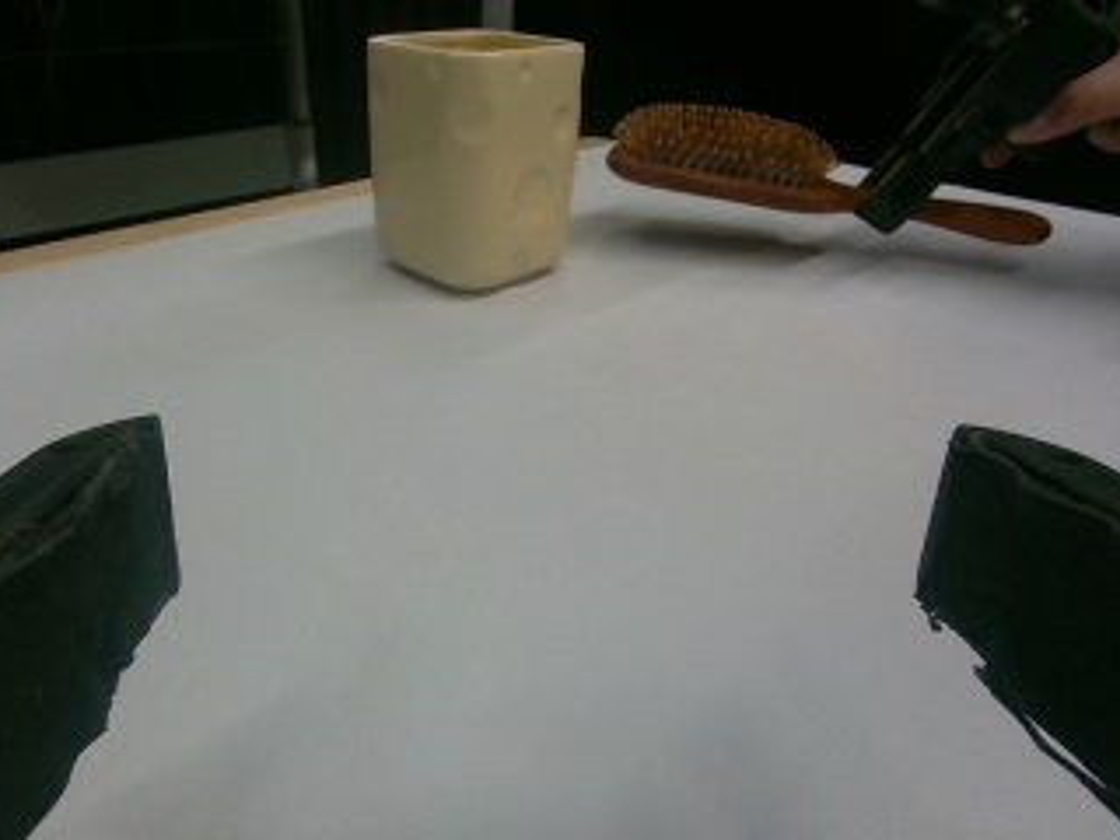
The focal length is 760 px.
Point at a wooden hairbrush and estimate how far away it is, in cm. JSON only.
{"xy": [705, 148], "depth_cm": 42.0}
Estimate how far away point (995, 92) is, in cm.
35.3
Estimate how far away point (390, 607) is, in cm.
20.1
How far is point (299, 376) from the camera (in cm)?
30.6
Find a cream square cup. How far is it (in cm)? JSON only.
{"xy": [474, 89], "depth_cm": 32.3}
